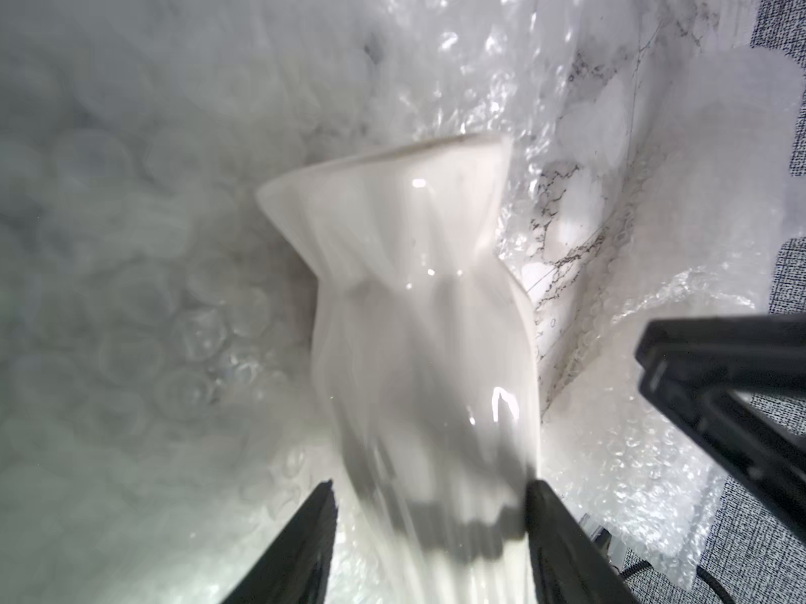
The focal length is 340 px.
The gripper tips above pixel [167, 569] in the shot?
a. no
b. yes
b
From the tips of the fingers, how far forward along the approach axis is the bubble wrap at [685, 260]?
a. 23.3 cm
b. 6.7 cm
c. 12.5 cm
c
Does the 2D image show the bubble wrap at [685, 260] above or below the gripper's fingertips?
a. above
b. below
a
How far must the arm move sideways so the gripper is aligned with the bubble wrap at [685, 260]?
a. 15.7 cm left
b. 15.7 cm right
b
